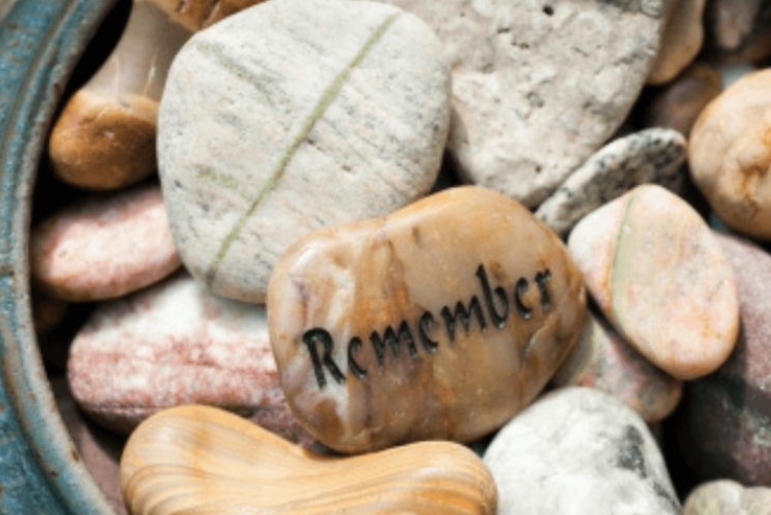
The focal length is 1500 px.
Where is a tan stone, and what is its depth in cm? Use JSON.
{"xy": [423, 320], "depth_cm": 28.8}
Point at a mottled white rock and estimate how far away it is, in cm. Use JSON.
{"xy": [616, 176], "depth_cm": 30.8}
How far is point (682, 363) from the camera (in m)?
0.297
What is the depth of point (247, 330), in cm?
30.6
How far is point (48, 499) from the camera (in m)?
0.277
